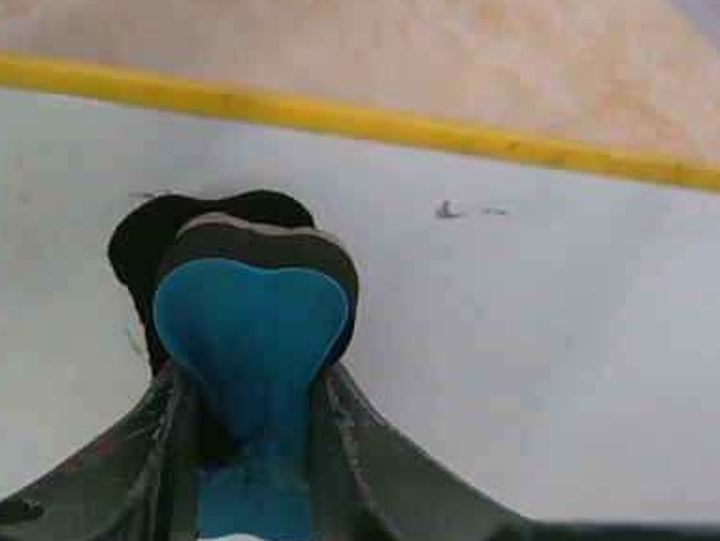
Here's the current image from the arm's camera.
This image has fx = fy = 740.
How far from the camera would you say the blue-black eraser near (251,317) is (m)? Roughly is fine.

~0.12 m

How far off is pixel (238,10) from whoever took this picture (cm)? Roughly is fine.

~37 cm

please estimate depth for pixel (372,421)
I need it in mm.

~102 mm

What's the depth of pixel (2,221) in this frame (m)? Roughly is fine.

~0.15 m

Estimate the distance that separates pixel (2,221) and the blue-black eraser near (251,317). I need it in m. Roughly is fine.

~0.07 m

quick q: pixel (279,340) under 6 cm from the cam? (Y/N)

N

